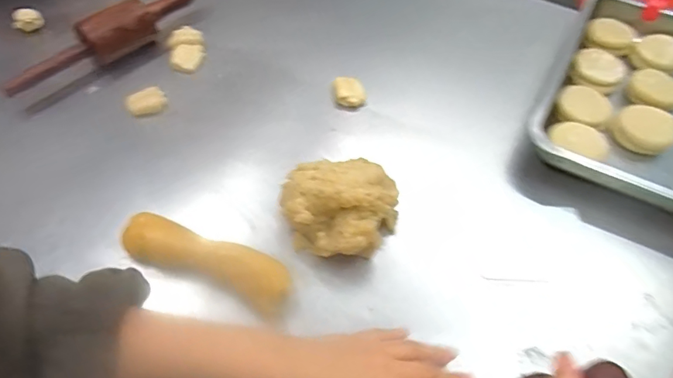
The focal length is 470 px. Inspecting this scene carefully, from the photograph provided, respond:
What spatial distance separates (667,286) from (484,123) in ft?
0.821

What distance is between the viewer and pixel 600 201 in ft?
1.664

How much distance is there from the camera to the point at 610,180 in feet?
1.620

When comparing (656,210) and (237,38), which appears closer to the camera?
(656,210)

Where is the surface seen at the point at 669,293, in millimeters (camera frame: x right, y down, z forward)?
(321, 101, 449)

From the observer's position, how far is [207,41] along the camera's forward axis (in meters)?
0.658

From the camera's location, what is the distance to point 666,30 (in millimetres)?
667

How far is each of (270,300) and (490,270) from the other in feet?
0.709

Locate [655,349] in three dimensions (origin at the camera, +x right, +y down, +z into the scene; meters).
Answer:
(0.282, 0.141, 0.412)

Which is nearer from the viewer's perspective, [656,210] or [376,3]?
[656,210]

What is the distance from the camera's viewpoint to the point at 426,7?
707 millimetres

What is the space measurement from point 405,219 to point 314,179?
11.3 cm

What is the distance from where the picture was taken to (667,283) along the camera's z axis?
0.455 m

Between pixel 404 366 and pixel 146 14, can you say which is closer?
pixel 404 366

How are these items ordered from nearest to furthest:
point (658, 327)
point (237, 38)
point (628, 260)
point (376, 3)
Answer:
1. point (658, 327)
2. point (628, 260)
3. point (237, 38)
4. point (376, 3)

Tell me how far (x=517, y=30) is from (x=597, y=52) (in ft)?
0.359

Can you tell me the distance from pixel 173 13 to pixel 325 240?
1.423 feet

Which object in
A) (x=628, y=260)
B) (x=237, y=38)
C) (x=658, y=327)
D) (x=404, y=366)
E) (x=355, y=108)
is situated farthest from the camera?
(x=237, y=38)

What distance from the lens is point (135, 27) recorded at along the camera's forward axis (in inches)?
24.43

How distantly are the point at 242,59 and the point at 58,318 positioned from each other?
44.0 centimetres

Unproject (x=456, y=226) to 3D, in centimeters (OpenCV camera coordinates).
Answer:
(12.8, 4.0, 50.0)

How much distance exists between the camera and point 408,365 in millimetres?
358

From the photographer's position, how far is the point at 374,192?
45.1 centimetres
